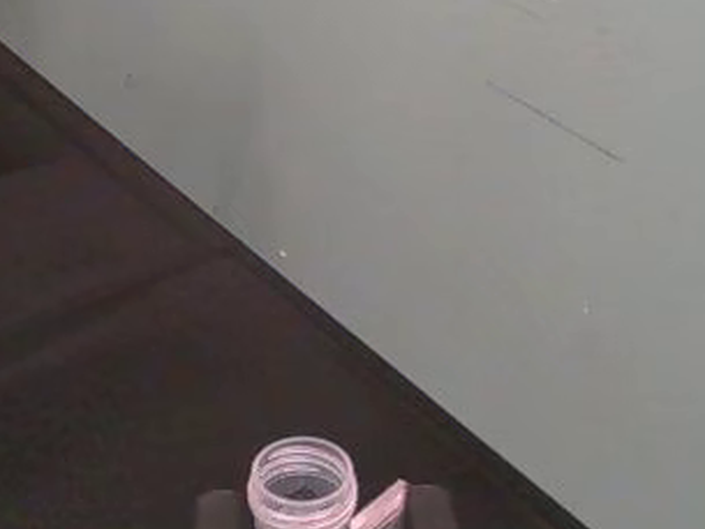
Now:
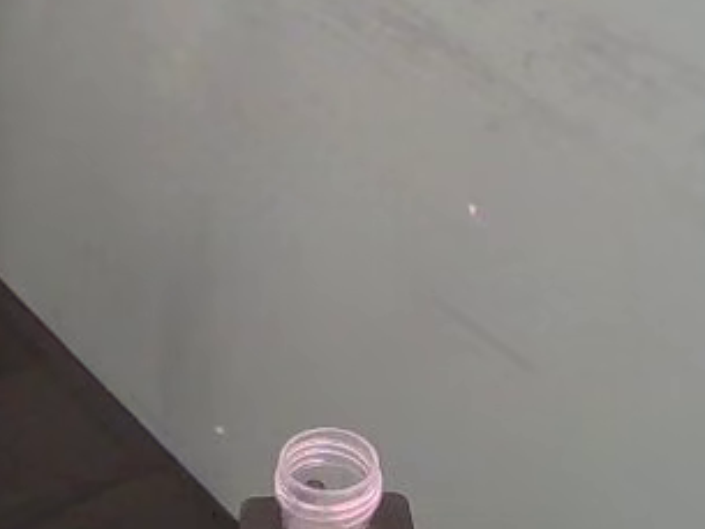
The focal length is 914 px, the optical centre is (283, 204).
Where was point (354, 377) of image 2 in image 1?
[421, 184]
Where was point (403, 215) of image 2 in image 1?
[469, 2]
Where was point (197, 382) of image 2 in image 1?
[255, 204]
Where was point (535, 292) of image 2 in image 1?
[619, 72]
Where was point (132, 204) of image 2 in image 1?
[174, 21]
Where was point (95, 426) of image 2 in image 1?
[150, 212]
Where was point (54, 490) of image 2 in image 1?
[110, 276]
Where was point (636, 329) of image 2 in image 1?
out of view
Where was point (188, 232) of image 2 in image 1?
[235, 45]
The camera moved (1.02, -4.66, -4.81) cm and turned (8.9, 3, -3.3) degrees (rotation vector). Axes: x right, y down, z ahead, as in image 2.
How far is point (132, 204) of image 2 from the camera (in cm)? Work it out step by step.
Match in image 1: (174, 21)
Lens distortion: small
Corrected for the turn = (174, 21) rotated by (-8.9, -3, 3.3) degrees = (134, 157)
Disparity in y = 157 - 204 = -47 px
Pixels from centre = 157 - 204 = -47 px
Depth = (focal length · move down - pixels from centre · move ahead) / disparity = (914 · (-4.66) - (-47) · (-4.81)) / (-47) = (-4259.24 - 226.07) / (-47) = -4485.31 / (-47) = 95.4 cm
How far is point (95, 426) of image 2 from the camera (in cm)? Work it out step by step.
Match in image 1: (150, 212)
Lens distortion: small
Corrected for the turn = (150, 212) rotated by (-8.9, -3, 3.3) degrees = (94, 347)
Disparity in y = 347 - 426 = -79 px
Pixels from centre = 347 - 204 = 143 px
Depth = (focal length · move down - pixels from centre · move ahead) / disparity = (914 · (-4.66) - 143 · (-4.81)) / (-79) = (-4259.24 - (-687.83)) / (-79) = -3571.41 / (-79) = 45.2 cm
